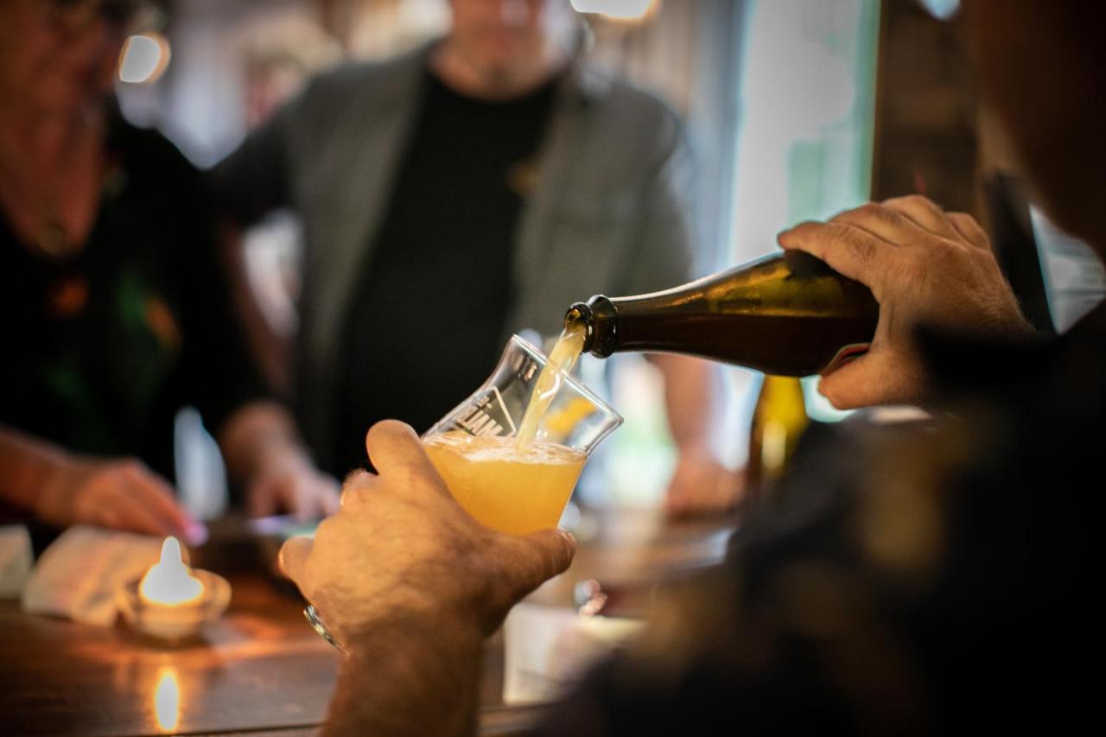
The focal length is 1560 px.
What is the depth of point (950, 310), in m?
1.010
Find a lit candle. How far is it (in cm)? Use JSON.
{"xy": [170, 579], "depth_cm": 116.3}
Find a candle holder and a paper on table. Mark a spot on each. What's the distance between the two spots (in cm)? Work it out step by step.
Candle holder: at (176, 613), depth ≈ 114.5 cm
Paper on table: at (87, 574), depth ≈ 121.2 cm
Difference in the image plane ≈ 8.7 cm
Depth difference = 121.2 − 114.5 = 6.7 cm
Straight-line distance = √(difference in the image plane² + depth difference²) = √(8.7² + 6.7²) = 11.0 cm
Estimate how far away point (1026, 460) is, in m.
0.754
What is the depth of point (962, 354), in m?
0.814
